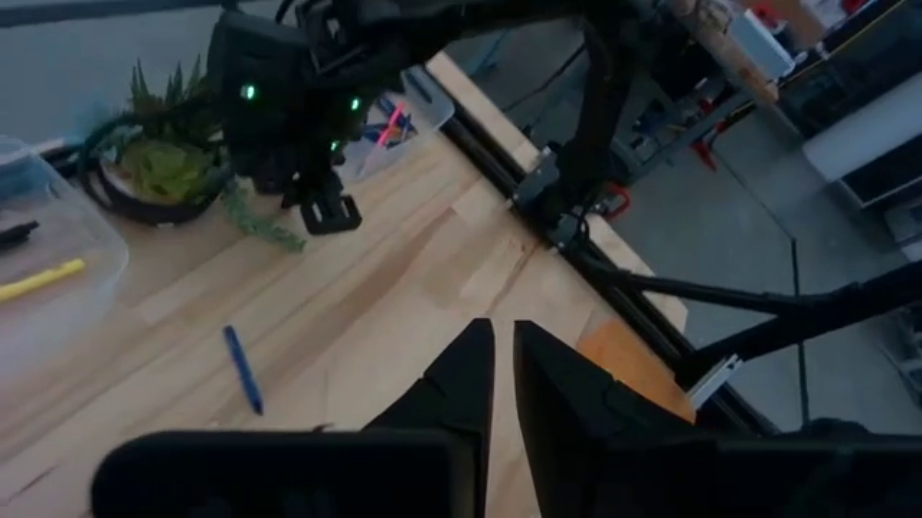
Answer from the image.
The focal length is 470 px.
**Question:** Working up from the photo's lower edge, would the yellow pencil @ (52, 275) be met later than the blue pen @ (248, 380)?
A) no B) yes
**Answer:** B)

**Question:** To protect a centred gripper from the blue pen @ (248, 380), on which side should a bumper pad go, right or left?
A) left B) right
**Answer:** A)

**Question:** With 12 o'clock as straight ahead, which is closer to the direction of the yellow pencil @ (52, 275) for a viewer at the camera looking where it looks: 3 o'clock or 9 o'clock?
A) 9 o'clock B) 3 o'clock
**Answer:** A)

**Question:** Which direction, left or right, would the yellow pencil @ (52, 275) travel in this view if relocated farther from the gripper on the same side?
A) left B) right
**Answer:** A)

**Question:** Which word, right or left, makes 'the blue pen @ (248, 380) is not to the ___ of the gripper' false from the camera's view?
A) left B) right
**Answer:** A)

